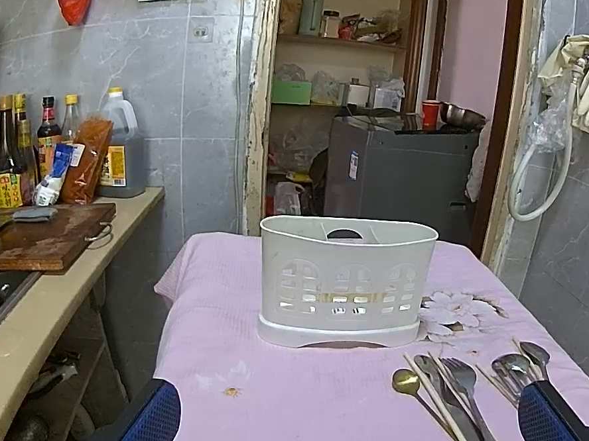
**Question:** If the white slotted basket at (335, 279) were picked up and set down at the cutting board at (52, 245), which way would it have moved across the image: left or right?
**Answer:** left

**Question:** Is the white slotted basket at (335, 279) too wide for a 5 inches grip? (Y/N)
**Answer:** Y

